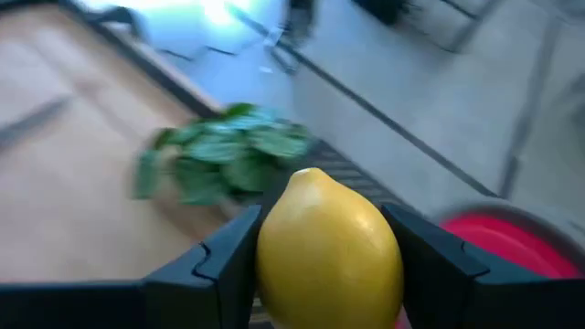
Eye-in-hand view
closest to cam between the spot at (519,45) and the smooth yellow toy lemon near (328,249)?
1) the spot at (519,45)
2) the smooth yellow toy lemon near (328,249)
2
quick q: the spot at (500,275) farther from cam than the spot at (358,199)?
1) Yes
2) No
2
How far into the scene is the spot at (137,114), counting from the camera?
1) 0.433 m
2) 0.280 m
1
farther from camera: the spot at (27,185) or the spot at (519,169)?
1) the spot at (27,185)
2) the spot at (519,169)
2
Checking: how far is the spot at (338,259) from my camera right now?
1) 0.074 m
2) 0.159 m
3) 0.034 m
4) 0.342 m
1
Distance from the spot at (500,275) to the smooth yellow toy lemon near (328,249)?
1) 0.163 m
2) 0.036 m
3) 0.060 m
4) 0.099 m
2
